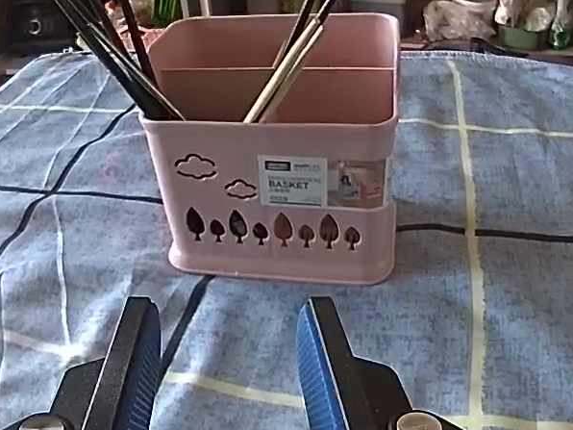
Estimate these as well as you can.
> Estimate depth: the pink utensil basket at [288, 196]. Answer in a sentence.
From the lens, the pink utensil basket at [288, 196] is about 13.6 inches away.
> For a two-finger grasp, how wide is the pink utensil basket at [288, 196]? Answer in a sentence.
The real-world width of the pink utensil basket at [288, 196] is close to 5.5 inches.
